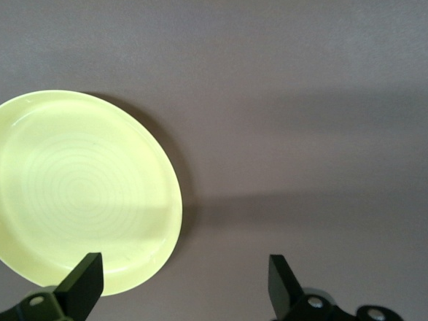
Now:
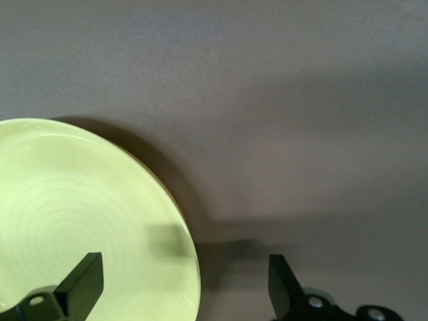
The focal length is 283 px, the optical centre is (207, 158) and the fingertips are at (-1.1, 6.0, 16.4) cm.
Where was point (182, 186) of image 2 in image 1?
[175, 153]
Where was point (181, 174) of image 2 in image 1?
[175, 144]
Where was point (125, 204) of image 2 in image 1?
[129, 162]
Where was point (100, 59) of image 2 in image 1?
[121, 53]
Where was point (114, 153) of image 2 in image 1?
[125, 123]
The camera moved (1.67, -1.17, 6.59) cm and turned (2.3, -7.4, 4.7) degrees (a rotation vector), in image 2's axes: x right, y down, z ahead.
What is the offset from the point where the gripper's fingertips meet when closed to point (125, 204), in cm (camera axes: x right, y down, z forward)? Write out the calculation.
In image 1: (129, 162)
Lens distortion: small
Corrected for the turn = (129, 162) rotated by (-2.3, 7.4, -4.7) degrees = (168, 178)
Parallax in x = 168 - 125 = 43 px
Pixels from centre = 168 - 207 = -39 px
Depth = (focal length * move right - pixels from centre * move ahead) / parallax = (283 * 1.67 - (-39) * 6.59) / 43 = (472.61 - (-257.01)) / 43 = 729.62 / 43 = 17.0 cm
Right of the camera = (x - centre x) * depth / focal length = (125 - 207) * 17.0 / 283 = -4.9 cm
Down from the camera = (y - centre y) * depth / focal length = (204 - 158) * 17.0 / 283 = 2.8 cm
Offset = (right, down, depth) - fingertips = (-4.9, 2.8, 17.0) - (-1.1, 6.0, 16.4) = (-3.8, -3.2, 0.6) cm
Is that point where the fingertips would close? no
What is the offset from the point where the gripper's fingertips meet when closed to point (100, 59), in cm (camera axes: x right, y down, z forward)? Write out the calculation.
In image 1: (121, 53)
Lens distortion: small
Corrected for the turn = (121, 53) rotated by (-2.3, 7.4, -4.7) degrees = (153, 74)
Parallax in x = 153 - 100 = 53 px
Pixels from centre = 153 - 207 = -54 px
Depth = (focal length * move right - pixels from centre * move ahead) / parallax = (283 * 1.67 - (-54) * 6.59) / 53 = (472.61 - (-355.86)) / 53 = 828.47 / 53 = 15.6 cm
Right of the camera = (x - centre x) * depth / focal length = (100 - 207) * 15.6 / 283 = -5.9 cm
Down from the camera = (y - centre y) * depth / focal length = (59 - 158) * 15.6 / 283 = -5.5 cm
Offset = (right, down, depth) - fingertips = (-5.9, -5.5, 15.6) - (-1.1, 6.0, 16.4) = (-4.8, -11.5, -0.8) cm
Is that point where the fingertips would close? no
